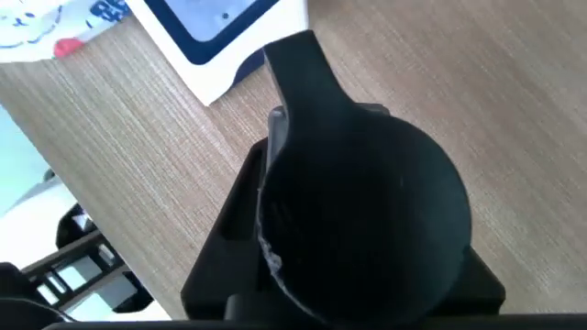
<question>What distance separates the point at (x=536, y=284) from the camera? Give it in cm. No need to be exact. Answer in JSON.</question>
<answer>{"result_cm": 24}</answer>
<question>What is the distance between the camera and the point at (x=171, y=71)? Give it in cm. No need to be exact. Answer in JSON.</question>
<answer>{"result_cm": 24}</answer>
<question>What distance separates the point at (x=188, y=89) from the camera? Give it in cm. No need to be exact. Answer in JSON.</question>
<answer>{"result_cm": 24}</answer>
<question>How far is the point at (x=105, y=91) from me, looking through this camera? Give it in cm. No need to be exact. Answer in JSON.</question>
<answer>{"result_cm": 24}</answer>
<question>Need depth of the point at (x=134, y=166) from the camera. Give it in cm. No need to be exact. Answer in JSON.</question>
<answer>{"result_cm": 24}</answer>
<question>How far is the point at (x=189, y=181) from where the picture was taken? Give it in cm. No need to be exact. Answer in JSON.</question>
<answer>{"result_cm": 24}</answer>
<question>How far are the point at (x=105, y=91) and the point at (x=189, y=181) from each other? Give it in cm. No need to be exact. Answer in JSON.</question>
<answer>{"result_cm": 10}</answer>
<question>Report the point-to-point distance between the point at (x=166, y=212) and the point at (x=188, y=89). Give it in cm. No need to be exact. Answer in JSON.</question>
<answer>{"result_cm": 10}</answer>
